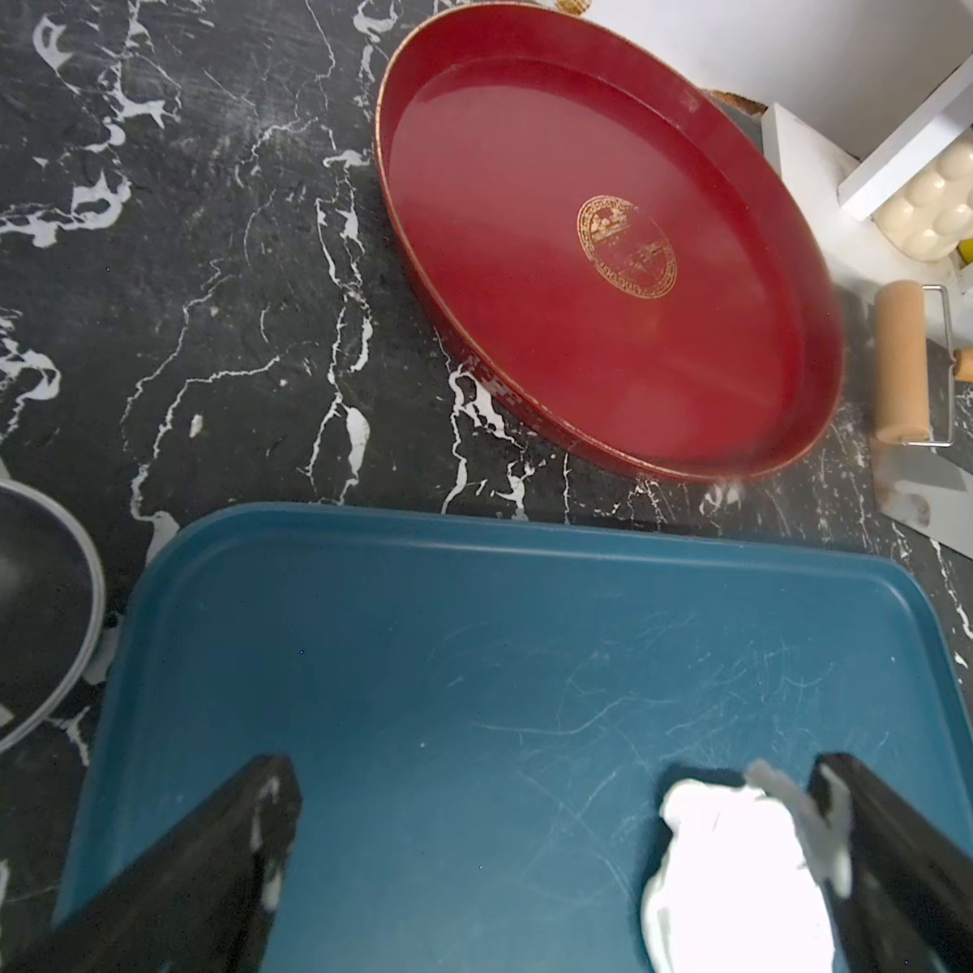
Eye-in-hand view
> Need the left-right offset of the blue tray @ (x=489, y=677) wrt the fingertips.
25 mm left, roughly.
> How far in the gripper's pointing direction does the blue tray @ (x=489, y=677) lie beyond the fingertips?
Approximately 87 mm.
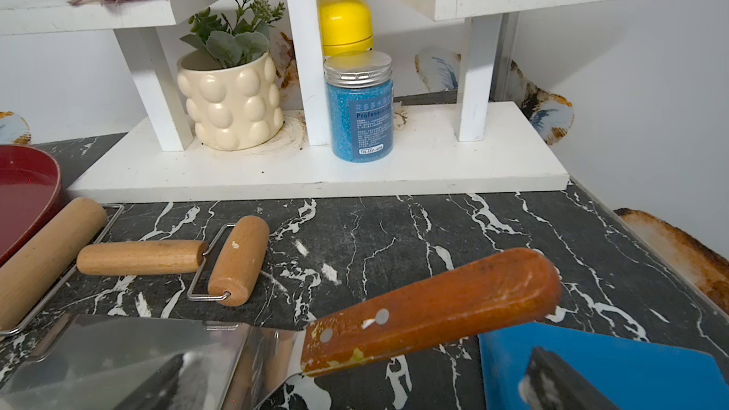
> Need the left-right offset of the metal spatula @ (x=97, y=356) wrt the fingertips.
170 mm left, roughly.
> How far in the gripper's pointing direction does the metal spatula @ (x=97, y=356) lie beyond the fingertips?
Approximately 83 mm.
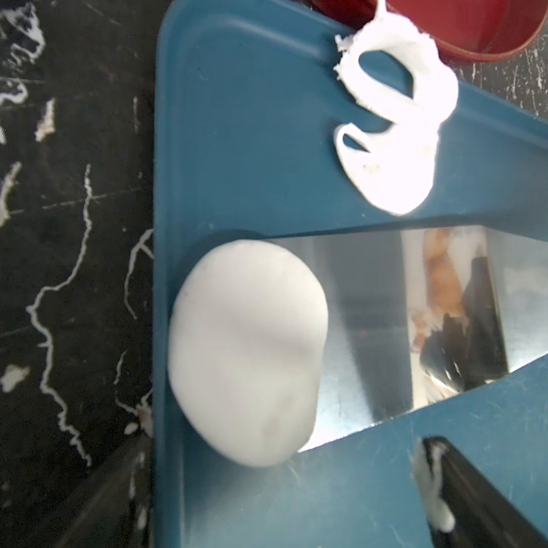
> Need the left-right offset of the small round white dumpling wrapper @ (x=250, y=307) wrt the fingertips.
13 mm left, roughly.
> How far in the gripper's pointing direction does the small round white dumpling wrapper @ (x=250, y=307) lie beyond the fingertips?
Approximately 34 mm.
